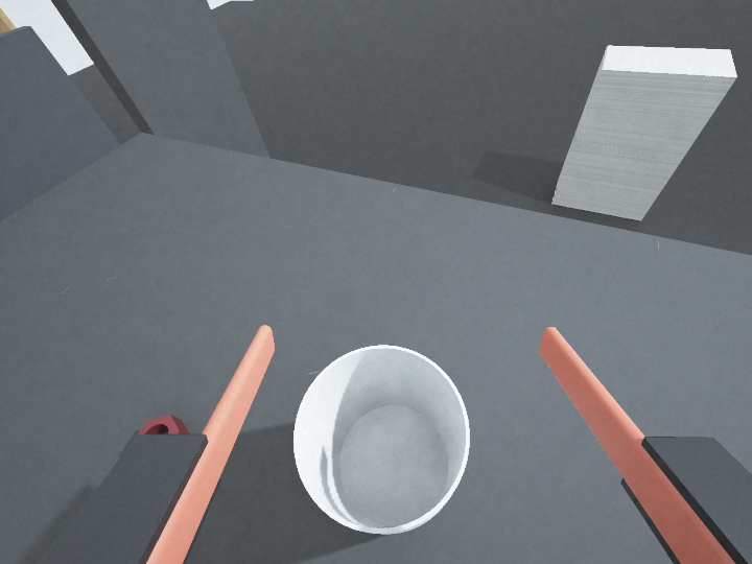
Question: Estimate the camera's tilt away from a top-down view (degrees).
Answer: 39 degrees

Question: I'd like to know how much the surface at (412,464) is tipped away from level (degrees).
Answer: 0 degrees

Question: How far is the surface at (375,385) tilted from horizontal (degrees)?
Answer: 87 degrees

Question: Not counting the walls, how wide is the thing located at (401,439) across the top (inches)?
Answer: 2.6 inches

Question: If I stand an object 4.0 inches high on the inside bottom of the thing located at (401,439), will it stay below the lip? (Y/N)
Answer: N

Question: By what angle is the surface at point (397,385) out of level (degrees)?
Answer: 87 degrees

